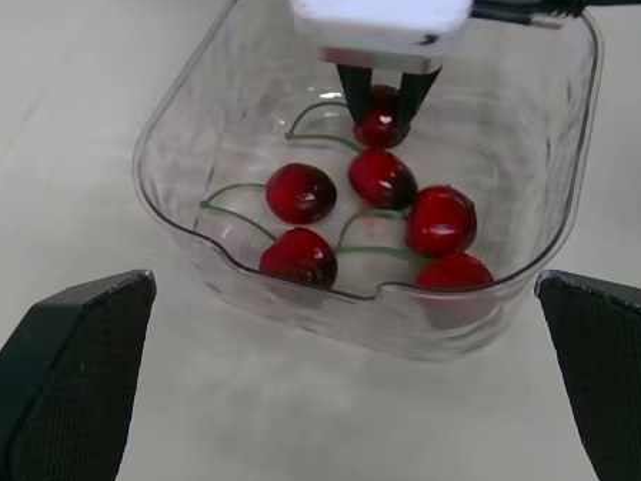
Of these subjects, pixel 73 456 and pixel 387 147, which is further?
pixel 387 147

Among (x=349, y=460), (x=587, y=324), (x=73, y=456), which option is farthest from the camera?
(x=349, y=460)

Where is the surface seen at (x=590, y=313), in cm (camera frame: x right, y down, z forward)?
(4.0, 1.1, 8.6)

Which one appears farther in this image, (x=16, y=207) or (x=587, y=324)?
(x=16, y=207)

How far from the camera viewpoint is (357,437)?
0.202 meters

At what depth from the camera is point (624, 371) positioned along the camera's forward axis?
0.076 metres

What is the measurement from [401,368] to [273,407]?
0.051 metres

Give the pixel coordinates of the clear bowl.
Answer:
[169,134]

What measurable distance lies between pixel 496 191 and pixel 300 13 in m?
0.151

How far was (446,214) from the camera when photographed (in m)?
0.236

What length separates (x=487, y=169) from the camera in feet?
0.872

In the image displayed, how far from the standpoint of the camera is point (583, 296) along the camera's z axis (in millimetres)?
88

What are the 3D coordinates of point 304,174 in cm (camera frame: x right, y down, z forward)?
(-0.7, -2.9, 25.3)

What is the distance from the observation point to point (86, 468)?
2.65 inches

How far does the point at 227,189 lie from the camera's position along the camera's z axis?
0.889 ft

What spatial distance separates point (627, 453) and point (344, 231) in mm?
186

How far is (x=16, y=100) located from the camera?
0.332 metres

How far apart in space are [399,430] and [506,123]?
0.155 metres
